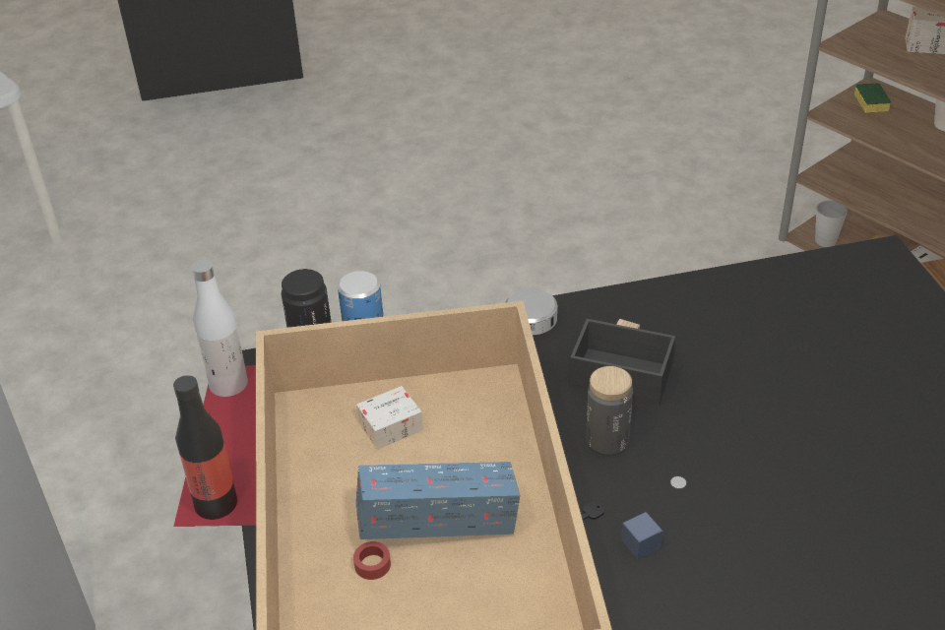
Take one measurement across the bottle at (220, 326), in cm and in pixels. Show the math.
Real size ~ 5.8 cm
Opposite edges: (195, 332), (235, 323)
Size in pixels = sqrt((235 - 195)**2 + (332 - 323)**2) = 41 px
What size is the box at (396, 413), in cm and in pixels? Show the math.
Real size ~ 8.4 cm
Opposite edges: (363, 428), (416, 405)
Size in pixels = sqrt((416 - 363)**2 + (428 - 405)**2) = 58 px
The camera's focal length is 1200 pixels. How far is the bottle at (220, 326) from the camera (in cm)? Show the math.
Depth = focal length * real size / size in pixels = 1200 * 5.8 / 41 = 169.8 cm
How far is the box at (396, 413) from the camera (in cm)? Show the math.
Depth = focal length * real size / size in pixels = 1200 * 8.4 / 58 = 173.8 cm
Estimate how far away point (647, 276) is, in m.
3.031
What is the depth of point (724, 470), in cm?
170.0
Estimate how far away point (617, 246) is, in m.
3.128
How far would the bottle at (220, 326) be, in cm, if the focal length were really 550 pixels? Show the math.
Depth = focal length * real size / size in pixels = 550 * 5.8 / 41 = 77.8 cm
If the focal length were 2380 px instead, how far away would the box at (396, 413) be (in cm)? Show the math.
Depth = focal length * real size / size in pixels = 2380 * 8.4 / 58 = 344.7 cm
